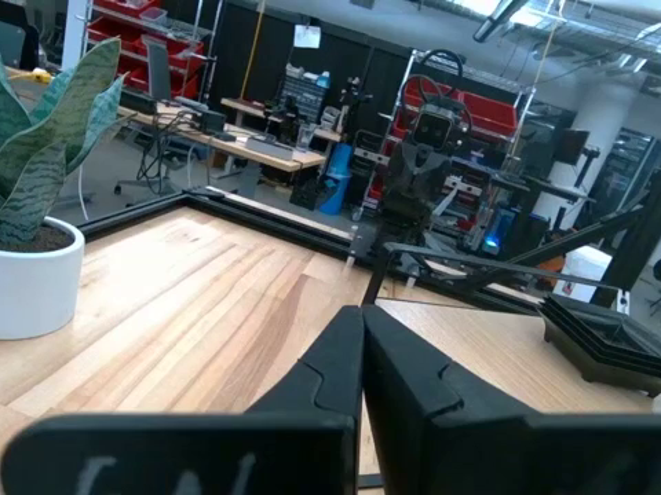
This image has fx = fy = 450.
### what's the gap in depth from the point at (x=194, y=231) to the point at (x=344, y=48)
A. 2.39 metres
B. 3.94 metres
B. 3.94 metres

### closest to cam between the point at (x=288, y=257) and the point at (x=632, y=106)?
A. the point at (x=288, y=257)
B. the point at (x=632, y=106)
A. the point at (x=288, y=257)

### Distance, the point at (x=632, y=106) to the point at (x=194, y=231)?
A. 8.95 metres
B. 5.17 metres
B. 5.17 metres

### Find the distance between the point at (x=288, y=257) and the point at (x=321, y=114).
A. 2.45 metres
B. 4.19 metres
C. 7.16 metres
B. 4.19 metres

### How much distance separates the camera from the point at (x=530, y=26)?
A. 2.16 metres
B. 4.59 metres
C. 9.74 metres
B. 4.59 metres

